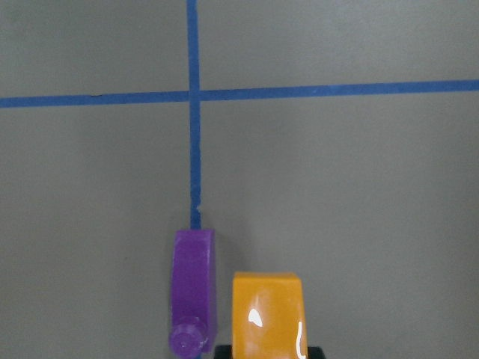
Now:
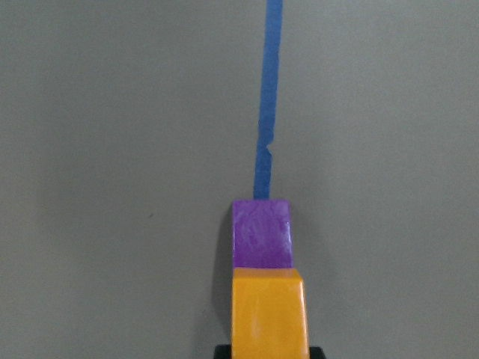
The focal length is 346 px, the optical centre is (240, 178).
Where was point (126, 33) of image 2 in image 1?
[103, 140]
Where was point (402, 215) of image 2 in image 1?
[290, 247]
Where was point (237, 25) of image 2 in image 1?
[173, 129]
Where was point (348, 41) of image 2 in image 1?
[246, 133]
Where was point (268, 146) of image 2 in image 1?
[198, 207]
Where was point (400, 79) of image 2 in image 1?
[282, 156]
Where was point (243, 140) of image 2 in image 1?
[182, 204]
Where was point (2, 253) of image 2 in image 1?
[34, 289]
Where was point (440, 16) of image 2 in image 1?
[306, 110]
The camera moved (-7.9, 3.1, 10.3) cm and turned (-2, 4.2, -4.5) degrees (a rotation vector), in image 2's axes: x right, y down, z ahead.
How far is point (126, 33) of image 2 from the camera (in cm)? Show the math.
In image 1: (103, 140)
Lens distortion: small
Corrected for the turn = (103, 140) rotated by (2, -4.2, 4.5) degrees = (76, 114)
Shift in y = 114 - 33 = 81 px
Pixels from centre = 114 - 178 = -64 px
Depth = (focal length * move down - pixels from centre * move ahead) / shift = (346 * 3.1 - (-64) * 10.3) / 81 = (1072.6 - (-659.2)) / 81 = 1731.8 / 81 = 21.4 cm
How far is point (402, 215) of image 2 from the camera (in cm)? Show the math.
In image 1: (290, 247)
Lens distortion: small
Corrected for the turn = (290, 247) rotated by (2, -4.2, 4.5) degrees = (259, 237)
Shift in x = 259 - 402 = -143 px
Pixels from centre = 259 - 240 = 19 px
Depth = (focal length * move right - pixels from centre * move ahead) / shift = (346 * (-7.9) - 19 * 10.3) / (-143) = (-2733.4 - 195.7) / (-143) = -2929.1 / (-143) = 20.5 cm
